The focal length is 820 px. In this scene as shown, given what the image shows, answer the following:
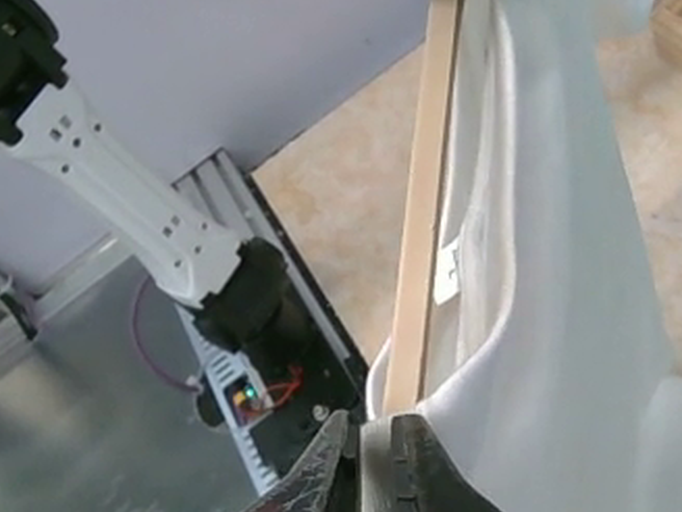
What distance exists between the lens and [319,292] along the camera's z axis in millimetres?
794

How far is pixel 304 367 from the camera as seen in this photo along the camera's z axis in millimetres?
741

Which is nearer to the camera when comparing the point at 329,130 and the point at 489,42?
the point at 489,42

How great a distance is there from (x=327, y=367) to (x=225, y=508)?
151 mm

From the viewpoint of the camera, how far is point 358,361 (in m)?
0.73

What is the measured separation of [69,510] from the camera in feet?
2.56

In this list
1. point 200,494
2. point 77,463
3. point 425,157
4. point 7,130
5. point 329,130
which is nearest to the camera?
point 425,157

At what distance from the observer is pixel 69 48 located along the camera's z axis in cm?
83.8

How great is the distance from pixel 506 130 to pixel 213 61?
0.76 m

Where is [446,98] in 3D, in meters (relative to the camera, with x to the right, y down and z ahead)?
(0.024, -0.036, 0.189)

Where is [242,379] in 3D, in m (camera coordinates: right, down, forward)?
(-0.092, 0.117, 0.768)

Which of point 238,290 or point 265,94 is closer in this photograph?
point 238,290

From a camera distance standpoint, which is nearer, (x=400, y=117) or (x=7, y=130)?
(x=7, y=130)

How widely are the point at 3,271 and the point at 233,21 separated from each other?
0.39 meters

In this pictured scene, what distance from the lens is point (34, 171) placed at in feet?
2.92

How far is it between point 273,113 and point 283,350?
13.73 inches

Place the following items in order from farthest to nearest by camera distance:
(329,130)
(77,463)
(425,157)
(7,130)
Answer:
(329,130) > (77,463) > (7,130) > (425,157)

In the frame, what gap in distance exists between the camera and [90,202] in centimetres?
55.6

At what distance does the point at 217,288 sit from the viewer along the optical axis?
0.64 metres

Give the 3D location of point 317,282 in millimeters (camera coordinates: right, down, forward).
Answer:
(-22, 26, 803)

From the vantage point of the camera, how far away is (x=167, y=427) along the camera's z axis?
2.568 ft

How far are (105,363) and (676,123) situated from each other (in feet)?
2.01

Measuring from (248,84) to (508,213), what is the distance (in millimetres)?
792
